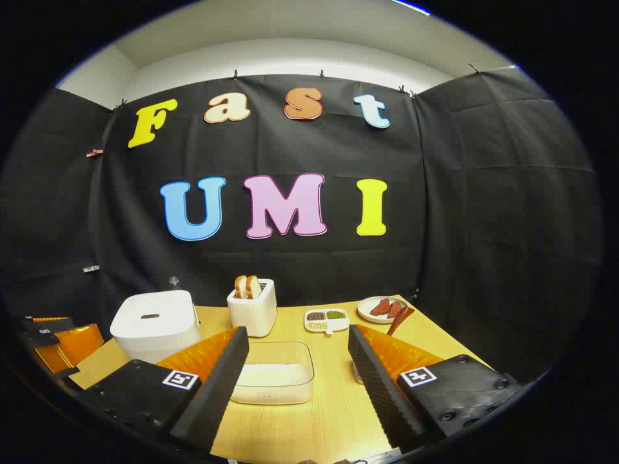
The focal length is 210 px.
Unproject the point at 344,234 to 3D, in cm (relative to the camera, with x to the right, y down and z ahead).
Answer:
(16.7, 1.5, 97.2)

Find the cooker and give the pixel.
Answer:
(154, 322)

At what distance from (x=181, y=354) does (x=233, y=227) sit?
0.830 m

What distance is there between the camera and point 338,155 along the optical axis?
0.949 m

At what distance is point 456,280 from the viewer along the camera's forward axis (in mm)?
846

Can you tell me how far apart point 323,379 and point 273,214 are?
0.739m

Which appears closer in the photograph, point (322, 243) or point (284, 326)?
point (284, 326)

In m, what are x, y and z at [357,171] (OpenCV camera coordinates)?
(0.242, -0.340, 0.974)

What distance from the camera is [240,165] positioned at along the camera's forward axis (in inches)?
33.24

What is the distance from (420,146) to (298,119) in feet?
2.563

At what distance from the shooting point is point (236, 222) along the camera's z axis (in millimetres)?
863

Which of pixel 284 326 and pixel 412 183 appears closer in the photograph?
pixel 284 326

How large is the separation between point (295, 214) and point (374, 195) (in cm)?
42.2

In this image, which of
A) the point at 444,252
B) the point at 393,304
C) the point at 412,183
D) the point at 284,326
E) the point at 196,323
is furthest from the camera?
the point at 412,183

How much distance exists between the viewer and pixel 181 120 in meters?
0.728

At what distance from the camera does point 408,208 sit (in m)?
1.051

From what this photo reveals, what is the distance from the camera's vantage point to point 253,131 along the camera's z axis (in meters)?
0.842

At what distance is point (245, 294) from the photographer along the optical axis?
59.9 centimetres
